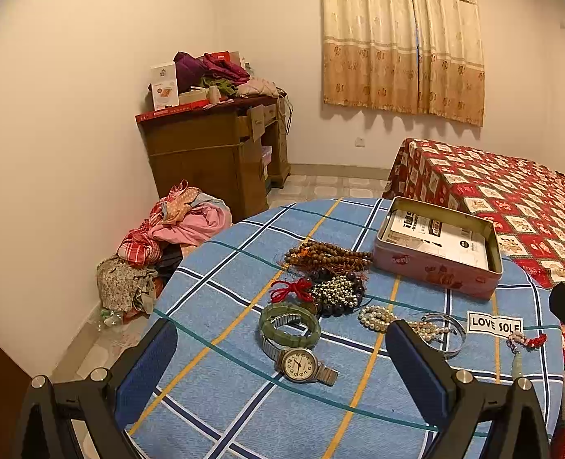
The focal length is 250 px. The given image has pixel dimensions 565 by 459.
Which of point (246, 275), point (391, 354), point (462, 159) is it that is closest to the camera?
point (391, 354)

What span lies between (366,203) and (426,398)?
0.471 metres

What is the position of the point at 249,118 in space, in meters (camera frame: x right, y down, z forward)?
(-0.153, -0.533, 1.116)

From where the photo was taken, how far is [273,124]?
6.029ft

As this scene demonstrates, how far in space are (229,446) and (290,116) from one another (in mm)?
2318

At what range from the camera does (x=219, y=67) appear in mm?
1296

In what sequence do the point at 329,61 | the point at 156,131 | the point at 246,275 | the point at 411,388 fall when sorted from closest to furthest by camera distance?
the point at 411,388 < the point at 246,275 < the point at 156,131 < the point at 329,61

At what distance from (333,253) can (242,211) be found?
1048 millimetres

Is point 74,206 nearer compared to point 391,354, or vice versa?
point 391,354

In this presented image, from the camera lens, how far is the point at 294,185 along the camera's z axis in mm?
2194

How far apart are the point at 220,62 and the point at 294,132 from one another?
104.0cm

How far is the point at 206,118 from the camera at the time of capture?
3.619ft

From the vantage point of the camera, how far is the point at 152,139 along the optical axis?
1.209 m

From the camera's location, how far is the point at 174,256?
111.4cm

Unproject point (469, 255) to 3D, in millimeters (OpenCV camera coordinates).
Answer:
(313, 38, 336)

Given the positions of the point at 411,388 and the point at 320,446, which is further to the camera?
the point at 320,446

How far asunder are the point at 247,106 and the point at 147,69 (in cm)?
69.3

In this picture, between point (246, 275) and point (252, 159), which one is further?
point (252, 159)

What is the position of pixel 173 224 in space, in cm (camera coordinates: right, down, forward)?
(-51.8, -3.1, 112.7)

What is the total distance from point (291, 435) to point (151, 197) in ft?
4.743

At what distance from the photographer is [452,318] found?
0.812 ft

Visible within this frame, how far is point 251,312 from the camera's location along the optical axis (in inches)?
11.40

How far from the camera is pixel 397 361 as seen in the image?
8.8 centimetres
